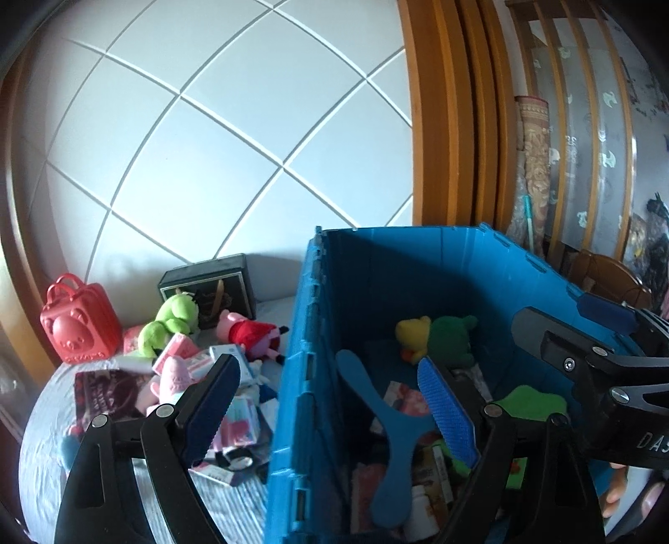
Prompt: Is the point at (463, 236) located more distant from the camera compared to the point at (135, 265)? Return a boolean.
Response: False

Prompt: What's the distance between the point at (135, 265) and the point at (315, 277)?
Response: About 733 mm apart.

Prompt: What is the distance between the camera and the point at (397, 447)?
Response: That's 274 mm.

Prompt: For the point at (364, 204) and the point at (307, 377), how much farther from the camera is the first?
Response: Roughly 657 mm.

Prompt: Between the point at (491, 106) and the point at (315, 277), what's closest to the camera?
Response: I'd say the point at (315, 277).

